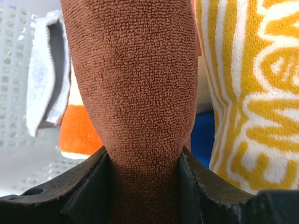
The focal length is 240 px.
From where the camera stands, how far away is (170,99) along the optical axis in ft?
0.363

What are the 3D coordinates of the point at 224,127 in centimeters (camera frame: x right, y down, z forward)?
(5.6, 1.1, 17.8)

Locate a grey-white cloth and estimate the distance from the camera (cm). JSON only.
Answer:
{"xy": [43, 77], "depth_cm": 26.7}

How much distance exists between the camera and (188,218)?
0.333 ft

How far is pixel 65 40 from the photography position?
26.0 centimetres

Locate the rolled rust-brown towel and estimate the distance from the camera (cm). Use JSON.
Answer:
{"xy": [130, 89], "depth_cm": 10.6}

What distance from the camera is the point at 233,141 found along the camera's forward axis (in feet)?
0.534

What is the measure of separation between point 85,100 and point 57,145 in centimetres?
22.2

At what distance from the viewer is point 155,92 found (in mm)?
107

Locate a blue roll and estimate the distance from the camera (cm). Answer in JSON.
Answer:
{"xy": [201, 139], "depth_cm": 23.5}

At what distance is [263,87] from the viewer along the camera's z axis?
148 millimetres

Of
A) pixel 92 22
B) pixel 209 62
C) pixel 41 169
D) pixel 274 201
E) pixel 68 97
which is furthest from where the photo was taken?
pixel 41 169

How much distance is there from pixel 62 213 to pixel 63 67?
0.724 feet

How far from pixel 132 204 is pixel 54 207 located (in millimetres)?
59

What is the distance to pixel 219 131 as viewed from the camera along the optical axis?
18.9 cm

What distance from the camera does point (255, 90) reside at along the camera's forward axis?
0.151 m

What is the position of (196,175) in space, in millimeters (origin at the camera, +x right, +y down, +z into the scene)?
(18, 25, 92)

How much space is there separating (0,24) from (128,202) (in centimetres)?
25.5

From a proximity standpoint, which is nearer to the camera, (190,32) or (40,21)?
(190,32)

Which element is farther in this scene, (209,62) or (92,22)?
(209,62)
